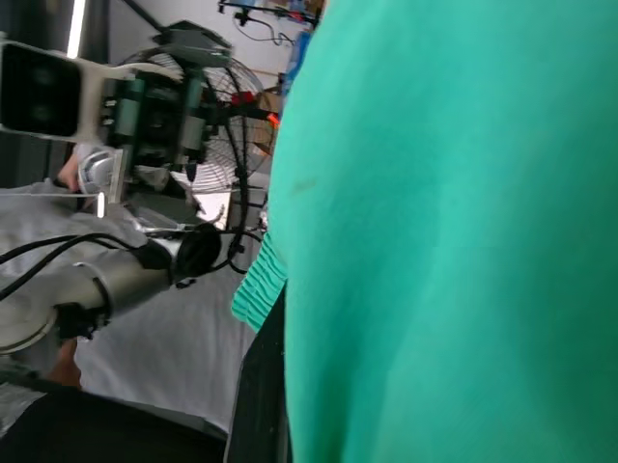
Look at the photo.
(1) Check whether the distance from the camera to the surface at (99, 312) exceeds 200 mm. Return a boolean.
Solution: True
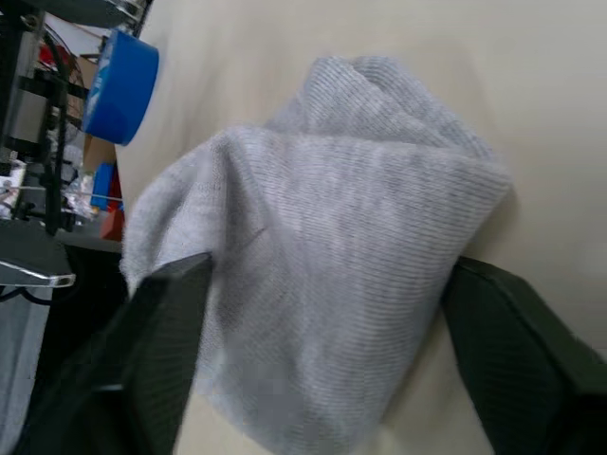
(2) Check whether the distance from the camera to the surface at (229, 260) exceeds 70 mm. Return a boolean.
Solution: True
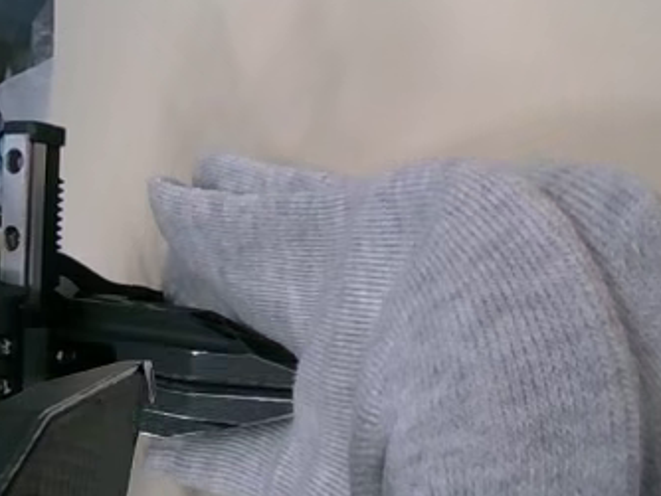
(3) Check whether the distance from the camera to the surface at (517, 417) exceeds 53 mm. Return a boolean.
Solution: True
